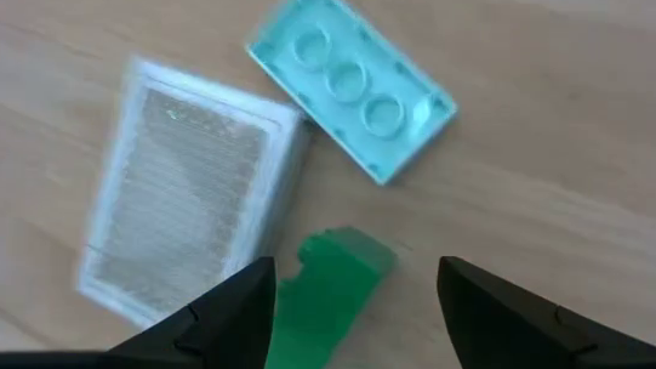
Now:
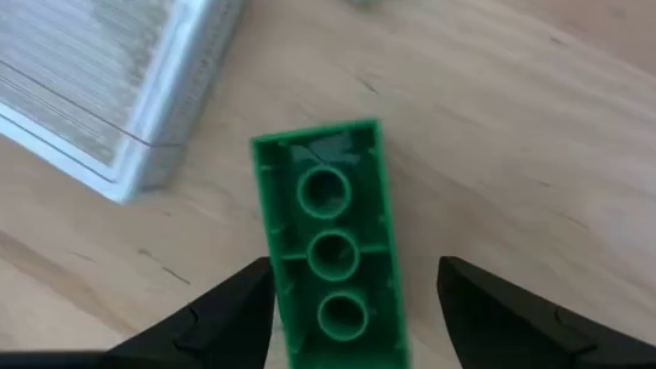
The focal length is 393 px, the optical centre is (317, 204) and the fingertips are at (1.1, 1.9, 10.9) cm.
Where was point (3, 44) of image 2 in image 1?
[119, 247]
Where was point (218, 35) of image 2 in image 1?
[280, 211]
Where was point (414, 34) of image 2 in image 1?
[433, 201]
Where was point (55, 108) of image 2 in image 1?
[159, 292]
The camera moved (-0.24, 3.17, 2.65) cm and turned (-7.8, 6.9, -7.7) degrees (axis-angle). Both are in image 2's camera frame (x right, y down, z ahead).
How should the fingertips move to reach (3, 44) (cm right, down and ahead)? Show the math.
Match in image 1: (119, 247)
Lens distortion: small
Corrected for the turn = (119, 247) rotated by (7.8, -6.9, 7.7) degrees = (55, 162)
Parallax in y = 162 - 44 = 118 px
Pixels from centre = 162 - 204 = -42 px
Depth = (focal length × move down - pixels from centre × move ahead) / parallax = (393 × 3.17 - (-42) × 2.65) / 118 = (1245.81 - (-111.3)) / 118 = 1357.11 / 118 = 11.5 cm
Right of the camera ≈ -9.4 cm
Down from the camera ≈ -4.8 cm
Offset = (right, down, depth) - fingertips = (-9.4, -4.8, 11.5) - (1.1, 1.9, 10.9) = (-10.5, -6.7, 0.6) cm
Between the fingers? no
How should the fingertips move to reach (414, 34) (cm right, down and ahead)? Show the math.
Match in image 1: (433, 201)
Lens distortion: small
Corrected for the turn = (433, 201) rotated by (7.8, -6.9, 7.7) degrees = (387, 160)
Parallax in y = 160 - 34 = 126 px
Pixels from centre = 160 - 204 = -44 px
Depth = (focal length × move down - pixels from centre × move ahead) / parallax = (393 × 3.17 - (-44) × 2.65) / 126 = (1245.81 - (-116.6)) / 126 = 1362.41 / 126 = 10.8 cm
Right of the camera = (x - centre x) × depth / focal length = (414 - 317) × 10.8 / 393 = 2.7 cm
Down from the camera = (y - centre y) × depth / focal length = (34 - 204) × 10.8 / 393 = -4.7 cm
Offset = (right, down, depth) - fingertips = (2.7, -4.7, 10.8) - (1.1, 1.9, 10.9) = (1.6, -6.6, -0.1) cm
Between the fingers? no
